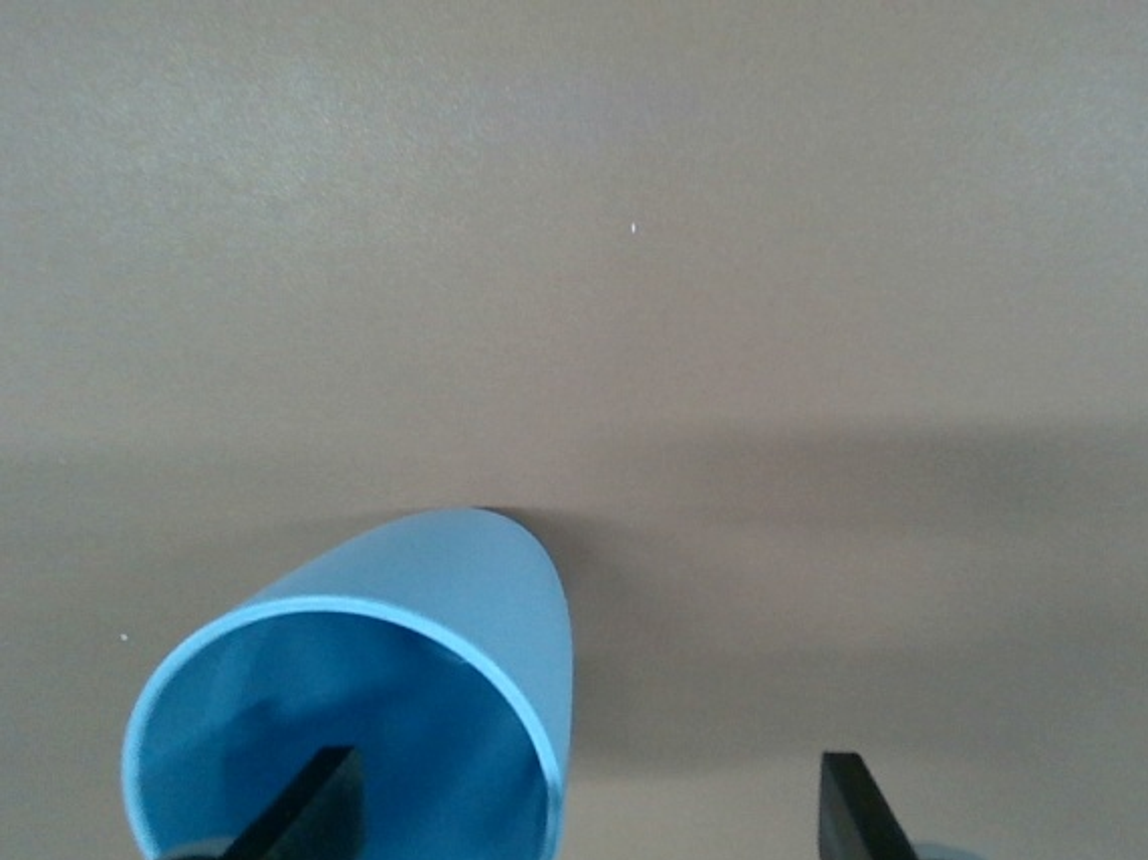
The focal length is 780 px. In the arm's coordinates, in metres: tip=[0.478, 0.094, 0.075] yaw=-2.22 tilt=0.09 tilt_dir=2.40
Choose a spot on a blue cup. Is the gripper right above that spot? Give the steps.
Blue cup: pixel (440, 715)
Going straight down, the gripper lands at: (613, 629)
Offset right in the image ≈ -0.047 m
Offset up in the image ≈ -0.011 m
Image right, in the arm's axes = (cos(yaw), sin(yaw)) = (cos(-2.22), sin(-2.22)) = (-0.605, -0.797)
Image up, in the arm's axes = (-sin(yaw), cos(yaw)) = (0.797, -0.605)
Move = offset right · image right + offset up · image up = -0.047 · (-0.605, -0.797) + (-0.011) · (0.797, -0.605) = (0.020, 0.044) m
New position = tip + move = (0.478, 0.094) + (0.020, 0.044) = (0.498, 0.138) m
Length of the move = √(0.020² + 0.044²) = 0.048 m
Lined up (within 0.02 m)? 0.048 ≥ 0.02, so no
